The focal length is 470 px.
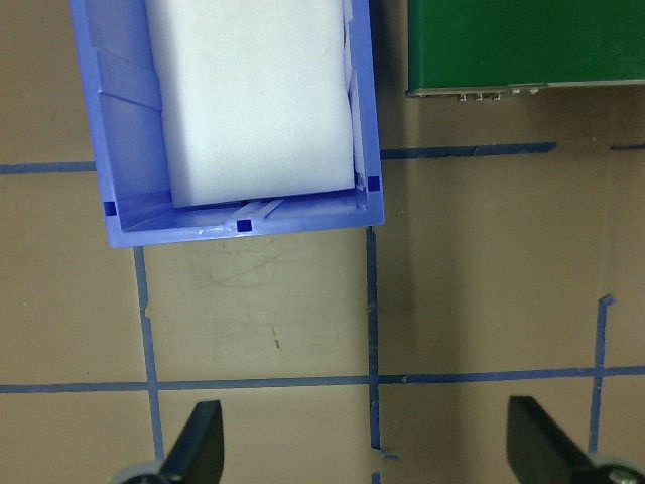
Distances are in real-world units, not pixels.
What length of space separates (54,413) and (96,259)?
0.622ft

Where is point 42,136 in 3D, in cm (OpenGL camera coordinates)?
(-28.4, 10.6, -46.6)

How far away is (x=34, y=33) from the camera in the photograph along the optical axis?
44.8cm

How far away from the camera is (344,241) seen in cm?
47.7

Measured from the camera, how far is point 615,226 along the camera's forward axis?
18.39 inches

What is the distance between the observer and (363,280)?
0.48m

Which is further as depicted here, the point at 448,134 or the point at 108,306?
the point at 108,306

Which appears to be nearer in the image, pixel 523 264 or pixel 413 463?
pixel 523 264

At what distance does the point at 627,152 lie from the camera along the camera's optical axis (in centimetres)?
45.3

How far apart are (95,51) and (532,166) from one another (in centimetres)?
39.1

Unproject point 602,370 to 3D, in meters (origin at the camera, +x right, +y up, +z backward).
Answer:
(0.294, -0.136, -0.496)

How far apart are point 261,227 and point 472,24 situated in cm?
23.4

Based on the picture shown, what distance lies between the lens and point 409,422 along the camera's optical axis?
0.51 m

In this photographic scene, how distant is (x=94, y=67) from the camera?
1.043 feet

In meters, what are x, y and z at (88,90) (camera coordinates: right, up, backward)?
(-0.164, 0.105, -0.320)

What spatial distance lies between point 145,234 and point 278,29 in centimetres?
21.2

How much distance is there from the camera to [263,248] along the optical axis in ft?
1.58

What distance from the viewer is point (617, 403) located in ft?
1.65

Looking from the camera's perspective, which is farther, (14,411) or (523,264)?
(14,411)

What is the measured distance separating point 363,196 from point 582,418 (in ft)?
1.21

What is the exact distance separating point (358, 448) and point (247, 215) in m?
0.32
